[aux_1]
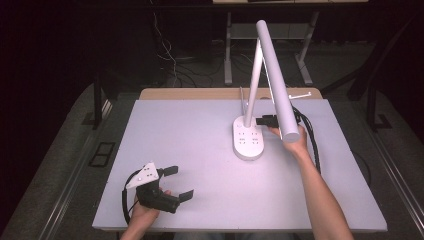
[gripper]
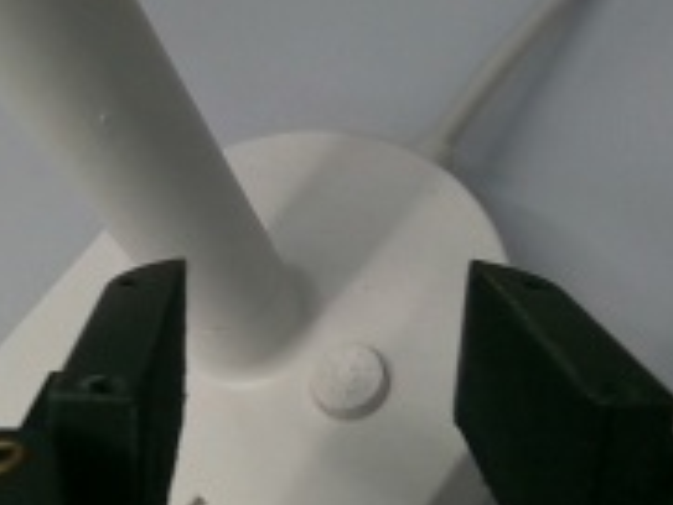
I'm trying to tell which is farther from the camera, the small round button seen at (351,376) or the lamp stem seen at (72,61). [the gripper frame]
The small round button
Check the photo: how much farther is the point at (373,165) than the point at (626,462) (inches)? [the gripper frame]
About 4.0 inches
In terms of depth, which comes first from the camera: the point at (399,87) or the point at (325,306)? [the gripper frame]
The point at (325,306)
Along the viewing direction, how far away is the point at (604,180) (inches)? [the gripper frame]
About 7.6 inches
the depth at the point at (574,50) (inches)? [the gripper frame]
About 8.5 inches
